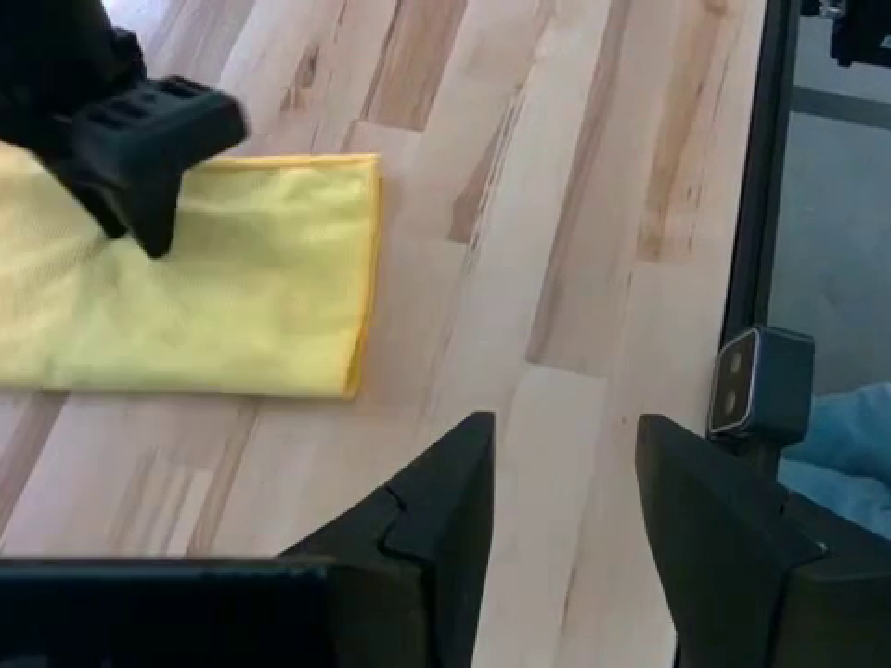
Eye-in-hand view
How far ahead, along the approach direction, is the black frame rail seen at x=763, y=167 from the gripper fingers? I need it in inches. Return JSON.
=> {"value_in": 10.0}
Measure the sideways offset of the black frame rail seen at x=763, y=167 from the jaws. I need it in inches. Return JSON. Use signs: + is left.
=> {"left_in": -4.9}
